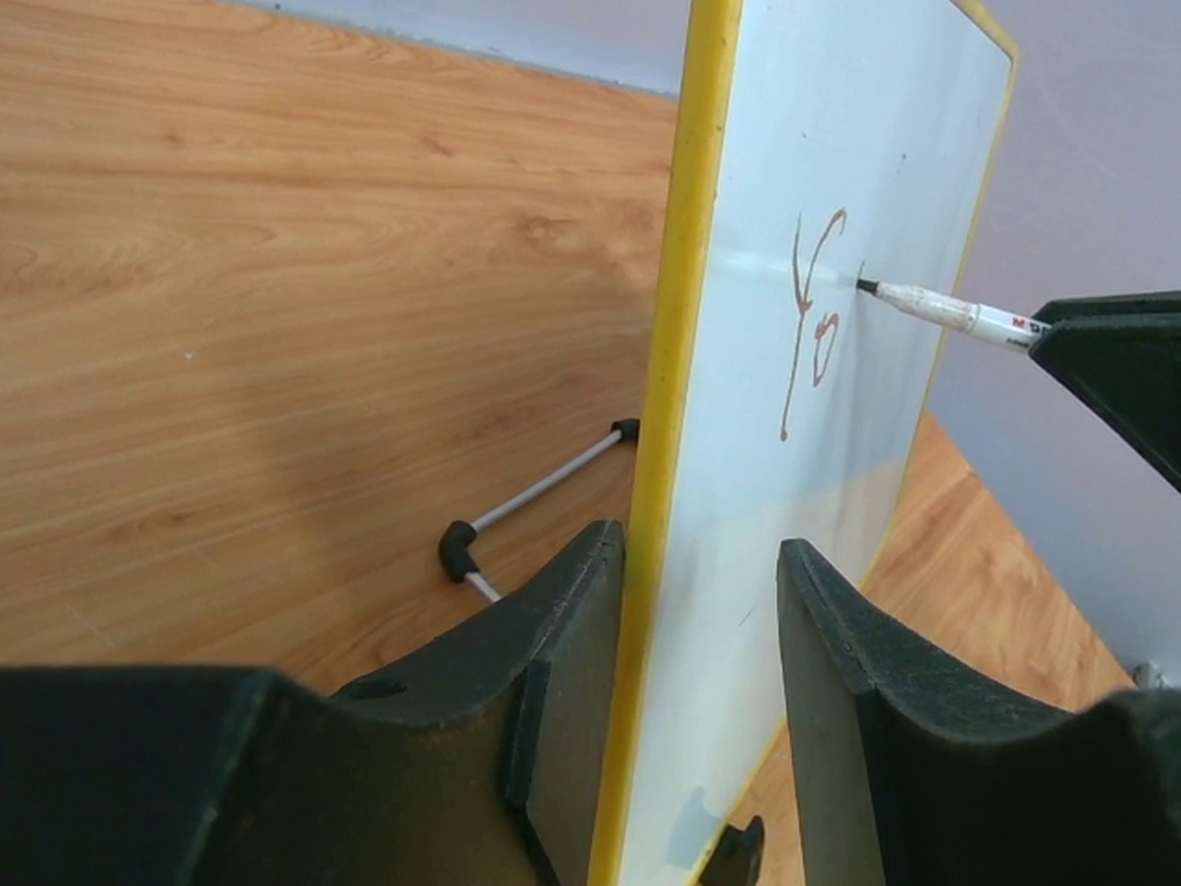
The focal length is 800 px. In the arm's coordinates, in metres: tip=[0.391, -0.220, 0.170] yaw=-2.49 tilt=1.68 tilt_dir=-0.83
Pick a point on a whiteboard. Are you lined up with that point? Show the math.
Whiteboard: at (838, 106)
Spot straight below the gripper: (690, 554)
Error right in the image ≈ -0.015 m (measured parallel to the ground, though from here the point appears right of the landing spot)
Error up in the image ≈ 0.067 m
Image right, in the arm's axes = (cos(yaw), sin(yaw)) = (cos(-2.49), sin(-2.49)) = (-0.795, -0.606)
Image up, in the arm's axes = (-sin(yaw), cos(yaw)) = (0.606, -0.795)
Move = error right * image right + error up * image up = -0.015 * (-0.795, -0.606) + 0.067 * (0.606, -0.795) = (0.053, -0.044) m
New position = tip + move = (0.391, -0.220) + (0.053, -0.044) = (0.444, -0.264) m
Distance to move = sqrt(0.053^2 + (-0.044)^2) = 0.069 m
Lined up (within 0.02 m)? 0.069 >= 0.02, so no
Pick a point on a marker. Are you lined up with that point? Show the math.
Marker: at (991, 323)
Spot straight below the gripper: (690, 554)
Error right in the image ≈ 0.068 m
Error up in the image ≈ 0.090 m
Image right, in the arm's axes = (cos(yaw), sin(yaw)) = (cos(-2.49), sin(-2.49)) = (-0.795, -0.606)
Image up, in the arm's axes = (-sin(yaw), cos(yaw)) = (0.606, -0.795)
Move = error right * image right + error up * image up = 0.068 * (-0.795, -0.606) + 0.090 * (0.606, -0.795) = (0.000, -0.113) m
New position = tip + move = (0.391, -0.220) + (0.000, -0.113) = (0.391, -0.333) m
Distance to move = sqrt(0.000^2 + (-0.113)^2) = 0.113 m
Lined up (within 0.02 m)? 0.113 >= 0.02, so no
